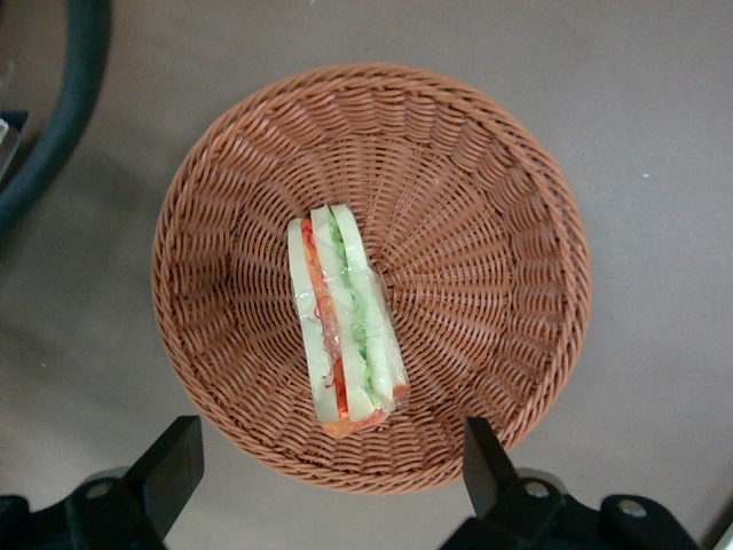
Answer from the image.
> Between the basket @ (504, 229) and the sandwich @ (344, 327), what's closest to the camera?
The sandwich
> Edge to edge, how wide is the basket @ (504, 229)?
29.1 cm
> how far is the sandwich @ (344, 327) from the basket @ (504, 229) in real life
14.1 cm
